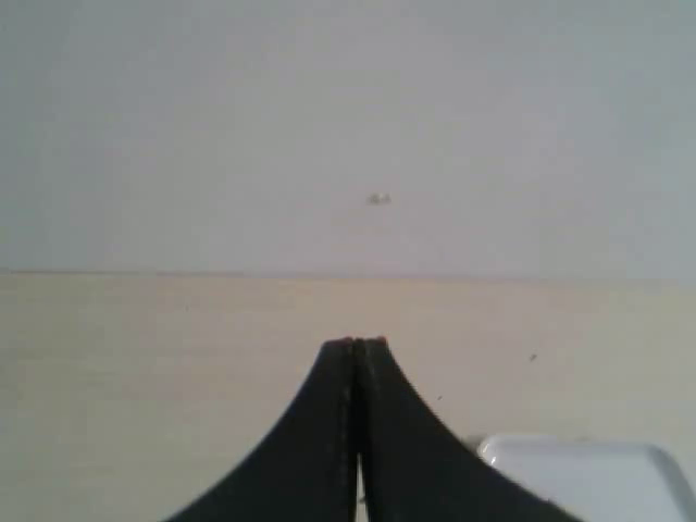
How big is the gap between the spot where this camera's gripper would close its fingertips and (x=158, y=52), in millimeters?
352

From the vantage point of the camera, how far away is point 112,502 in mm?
407

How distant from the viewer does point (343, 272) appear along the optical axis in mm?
609

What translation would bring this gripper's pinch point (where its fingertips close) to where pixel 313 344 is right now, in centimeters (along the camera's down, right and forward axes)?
(7.5, -3.4, 41.1)

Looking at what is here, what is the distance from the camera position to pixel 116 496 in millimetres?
410

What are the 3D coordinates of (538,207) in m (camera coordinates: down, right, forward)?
(-0.031, 0.200, 0.559)

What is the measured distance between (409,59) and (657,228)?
37.3cm

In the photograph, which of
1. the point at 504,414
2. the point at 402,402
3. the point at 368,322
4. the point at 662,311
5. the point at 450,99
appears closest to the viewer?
the point at 402,402

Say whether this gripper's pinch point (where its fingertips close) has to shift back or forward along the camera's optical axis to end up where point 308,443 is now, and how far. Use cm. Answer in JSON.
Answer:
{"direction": "back", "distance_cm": 4.3}

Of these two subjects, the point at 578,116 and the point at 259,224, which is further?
the point at 259,224

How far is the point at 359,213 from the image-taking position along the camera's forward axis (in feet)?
1.780

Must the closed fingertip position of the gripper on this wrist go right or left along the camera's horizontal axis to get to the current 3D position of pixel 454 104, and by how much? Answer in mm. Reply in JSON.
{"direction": "right", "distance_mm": 89}

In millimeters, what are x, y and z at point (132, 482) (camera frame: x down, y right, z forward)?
(190, -166, 419)

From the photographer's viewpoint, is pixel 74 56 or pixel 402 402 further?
pixel 74 56

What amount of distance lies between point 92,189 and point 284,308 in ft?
0.702

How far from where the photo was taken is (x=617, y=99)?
462mm

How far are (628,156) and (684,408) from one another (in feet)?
0.832

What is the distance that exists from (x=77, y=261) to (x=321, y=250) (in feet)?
0.823

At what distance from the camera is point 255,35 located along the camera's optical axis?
39.1 cm

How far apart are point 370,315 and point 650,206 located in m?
0.319

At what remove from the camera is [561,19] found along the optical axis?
1.321 ft

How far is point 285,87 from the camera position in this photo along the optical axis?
0.426m

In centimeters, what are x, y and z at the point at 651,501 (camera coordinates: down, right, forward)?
(22.3, 25.7, 45.3)

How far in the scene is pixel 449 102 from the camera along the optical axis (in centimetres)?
45.0

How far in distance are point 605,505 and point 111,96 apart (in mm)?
517

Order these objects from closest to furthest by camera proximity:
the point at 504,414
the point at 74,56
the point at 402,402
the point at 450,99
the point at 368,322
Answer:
1. the point at 402,402
2. the point at 74,56
3. the point at 450,99
4. the point at 504,414
5. the point at 368,322

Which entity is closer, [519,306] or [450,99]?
[450,99]
